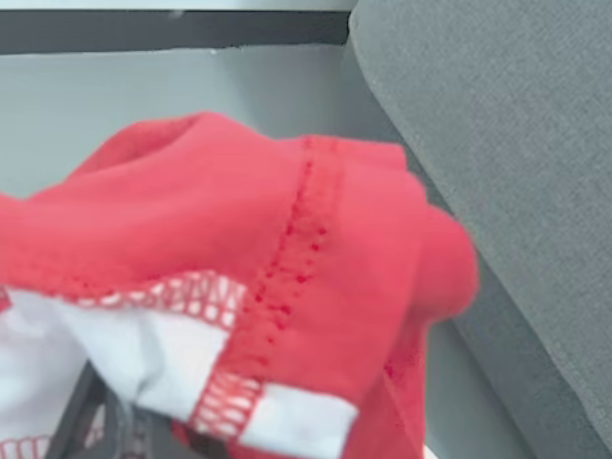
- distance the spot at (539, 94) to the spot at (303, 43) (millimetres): 288
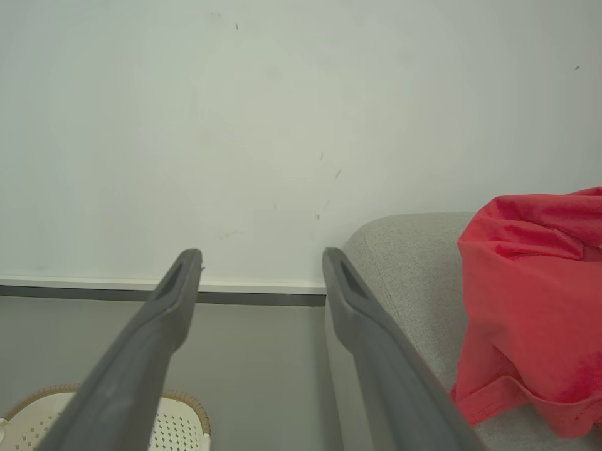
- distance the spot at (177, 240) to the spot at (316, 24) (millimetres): 477
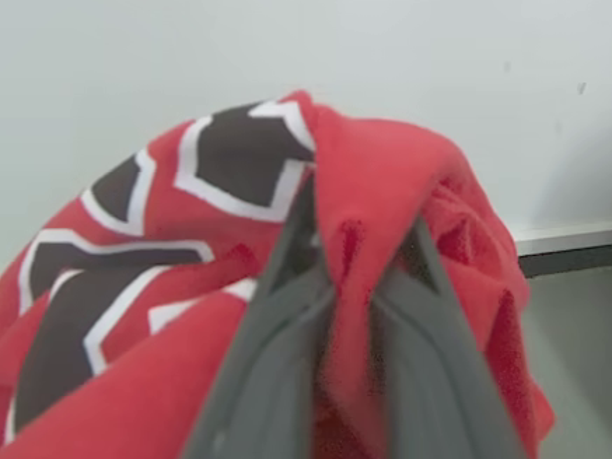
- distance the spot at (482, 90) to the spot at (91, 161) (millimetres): 329
